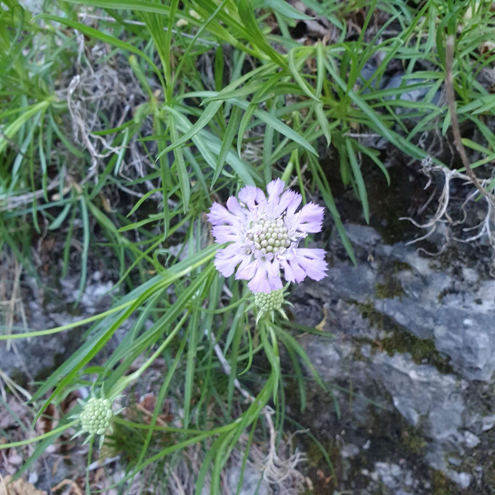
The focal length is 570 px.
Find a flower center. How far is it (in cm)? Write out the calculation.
Location: (268, 235)
Edge pixels: (246, 230), (290, 240)
Span in pixels = √((290 - 246)² + (240 - 230)²) = 45 px
Physical span ≈ 1.5 cm
Depth = focal length · physical span / span in pixels = 570 · 1.5 / 45 = 19.0 cm
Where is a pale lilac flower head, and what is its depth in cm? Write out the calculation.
Location: (267, 237)
Edge pixels: (210, 209), (326, 265)
Span in pixels = √((326 - 210)² + (265 - 209)²) = 129 px
Physical span ≈ 4.4 cm
Depth = focal length · physical span / span in pixels = 570 · 4.4 / 129 = 19.4 cm
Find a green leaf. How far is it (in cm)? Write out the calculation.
Location: (180, 167)
Edge pixels: (171, 114), (186, 212)
Span in pixels = √((186 - 171)² + (212 - 114)²) = 99 px
Physical span ≈ 3.5 cm
Depth = focal length · physical span / span in pixels = 570 · 3.5 / 99 = 20.2 cm
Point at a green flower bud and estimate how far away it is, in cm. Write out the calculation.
Location: (96, 416)
Edge pixels: (89, 434), (103, 399)
Span in pixels = √((103 - 89)² + (434 - 399)²) = 38 px
Physical span ≈ 1.4 cm
Depth = focal length · physical span / span in pixels = 570 · 1.4 / 38 = 21.0 cm
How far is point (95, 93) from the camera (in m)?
0.296
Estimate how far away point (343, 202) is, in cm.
26.3
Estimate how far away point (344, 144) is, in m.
0.240
